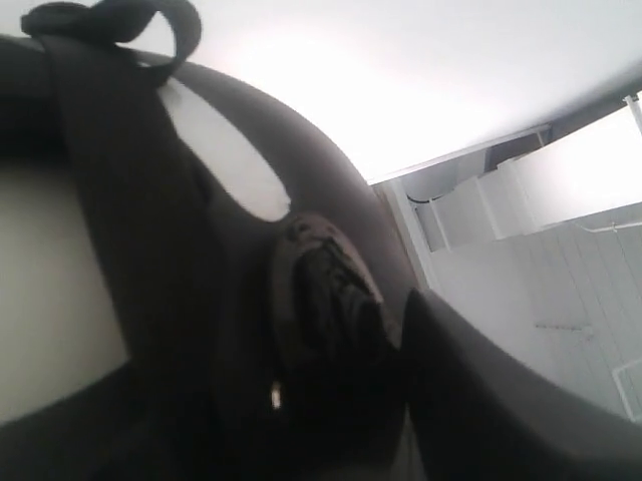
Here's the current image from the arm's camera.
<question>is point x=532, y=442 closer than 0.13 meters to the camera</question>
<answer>yes</answer>
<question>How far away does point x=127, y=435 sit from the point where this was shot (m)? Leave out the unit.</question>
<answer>0.057</answer>
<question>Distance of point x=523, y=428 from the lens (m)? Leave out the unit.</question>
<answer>0.063</answer>
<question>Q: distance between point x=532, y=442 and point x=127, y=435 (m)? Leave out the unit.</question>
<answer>0.048</answer>
